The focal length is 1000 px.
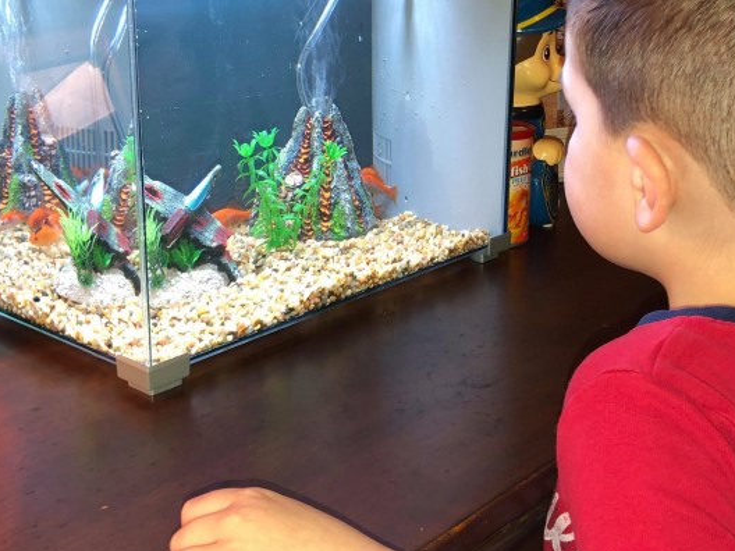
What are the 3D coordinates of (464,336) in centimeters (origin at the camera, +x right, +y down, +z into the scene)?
(10, 6, 101)

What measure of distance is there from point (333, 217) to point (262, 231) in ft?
0.36

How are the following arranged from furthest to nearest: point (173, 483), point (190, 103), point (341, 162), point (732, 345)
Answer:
point (341, 162) > point (190, 103) > point (173, 483) > point (732, 345)

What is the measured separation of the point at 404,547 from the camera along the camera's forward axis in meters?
0.67

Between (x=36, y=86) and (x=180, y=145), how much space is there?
0.17 meters

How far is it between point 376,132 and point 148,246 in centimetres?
39

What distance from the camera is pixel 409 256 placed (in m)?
1.15

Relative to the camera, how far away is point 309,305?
1030 mm

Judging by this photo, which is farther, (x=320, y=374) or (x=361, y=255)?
(x=361, y=255)

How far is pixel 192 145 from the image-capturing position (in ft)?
2.95

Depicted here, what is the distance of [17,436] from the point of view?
794 mm

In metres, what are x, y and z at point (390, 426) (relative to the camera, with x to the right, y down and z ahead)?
(0.02, 0.12, 0.82)

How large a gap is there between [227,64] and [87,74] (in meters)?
0.13

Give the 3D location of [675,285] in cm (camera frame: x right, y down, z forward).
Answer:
(21, 1, 69)

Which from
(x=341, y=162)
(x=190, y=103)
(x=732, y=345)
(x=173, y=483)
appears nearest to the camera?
(x=732, y=345)

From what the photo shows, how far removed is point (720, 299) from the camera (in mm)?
666

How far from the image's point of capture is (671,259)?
2.23 feet

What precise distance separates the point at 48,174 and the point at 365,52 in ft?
1.21

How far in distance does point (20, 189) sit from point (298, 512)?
1.74 feet

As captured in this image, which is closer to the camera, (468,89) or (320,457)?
(320,457)

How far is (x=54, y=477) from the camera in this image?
739mm

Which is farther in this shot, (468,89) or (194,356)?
(468,89)

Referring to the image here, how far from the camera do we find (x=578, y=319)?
1.05 metres
